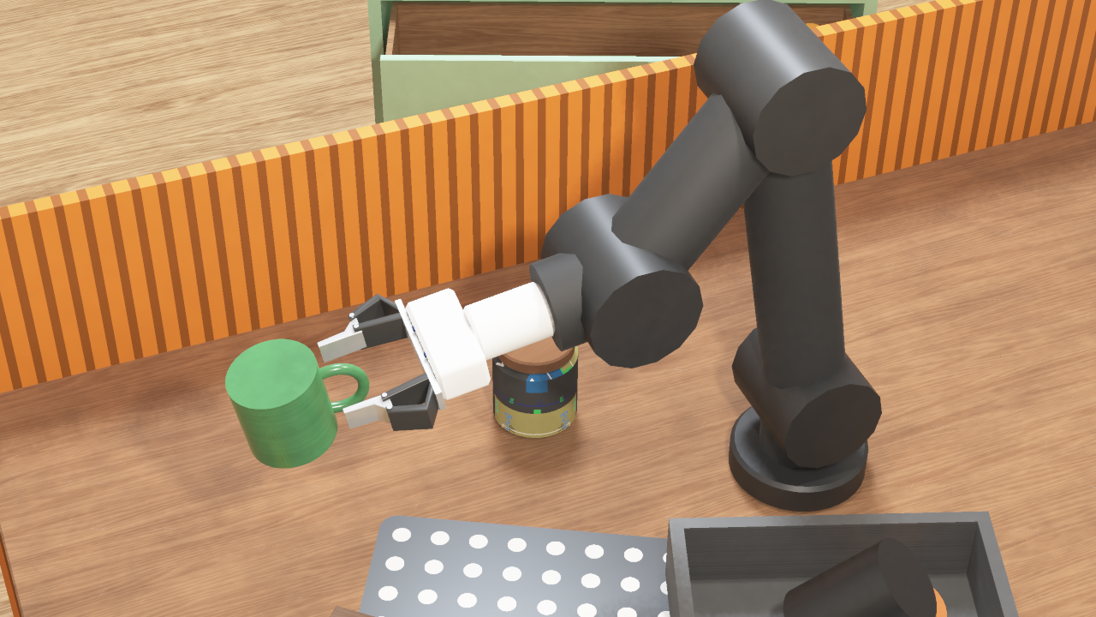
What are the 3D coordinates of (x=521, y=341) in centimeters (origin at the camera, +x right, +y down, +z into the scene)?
(-2.2, 2.8, 165.3)

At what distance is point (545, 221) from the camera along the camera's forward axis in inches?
85.60

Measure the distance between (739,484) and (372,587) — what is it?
15.05 inches

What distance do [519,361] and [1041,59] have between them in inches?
32.33

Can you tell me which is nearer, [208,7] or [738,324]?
[738,324]

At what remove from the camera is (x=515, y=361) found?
191.7 cm

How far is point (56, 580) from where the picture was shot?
1.830m

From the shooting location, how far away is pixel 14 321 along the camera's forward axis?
1980mm

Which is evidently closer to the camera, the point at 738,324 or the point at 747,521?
the point at 747,521

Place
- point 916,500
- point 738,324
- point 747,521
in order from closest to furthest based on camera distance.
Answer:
point 747,521 → point 916,500 → point 738,324

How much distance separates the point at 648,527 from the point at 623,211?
0.381 metres

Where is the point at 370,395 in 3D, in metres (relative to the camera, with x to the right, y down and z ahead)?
(-0.187, 0.092, 2.029)

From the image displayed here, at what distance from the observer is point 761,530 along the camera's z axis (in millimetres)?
1790

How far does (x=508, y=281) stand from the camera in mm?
2175

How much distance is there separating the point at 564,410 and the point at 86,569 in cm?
49.6

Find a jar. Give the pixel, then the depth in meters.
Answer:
(535,389), 1.930 meters

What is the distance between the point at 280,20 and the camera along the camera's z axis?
13.312ft

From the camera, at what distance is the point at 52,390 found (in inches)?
80.04
